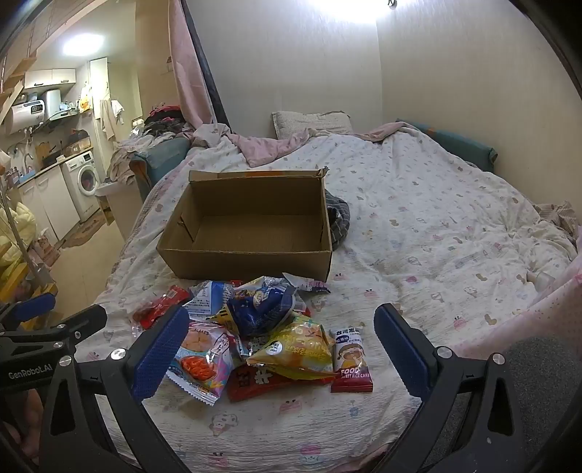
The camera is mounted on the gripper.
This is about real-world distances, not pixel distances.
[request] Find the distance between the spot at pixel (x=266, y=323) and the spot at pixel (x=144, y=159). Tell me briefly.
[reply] My estimate is 64.7 cm.
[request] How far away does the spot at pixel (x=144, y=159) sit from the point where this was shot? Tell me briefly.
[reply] Looks like 57.4 cm.
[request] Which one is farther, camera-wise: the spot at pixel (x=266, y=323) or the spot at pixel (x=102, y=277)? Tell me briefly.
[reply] The more distant is the spot at pixel (x=102, y=277).
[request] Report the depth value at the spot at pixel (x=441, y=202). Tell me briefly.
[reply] 54.8 cm or so.
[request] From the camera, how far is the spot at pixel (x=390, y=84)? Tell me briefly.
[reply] Close to 135.8 cm.
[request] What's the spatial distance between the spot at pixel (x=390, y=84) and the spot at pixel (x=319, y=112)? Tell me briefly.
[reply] Looks like 68.8 cm.
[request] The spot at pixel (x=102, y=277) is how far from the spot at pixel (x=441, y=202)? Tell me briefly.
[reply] About 182.0 cm.
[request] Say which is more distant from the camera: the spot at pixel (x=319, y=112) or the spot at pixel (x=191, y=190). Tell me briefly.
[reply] The spot at pixel (x=319, y=112) is further.
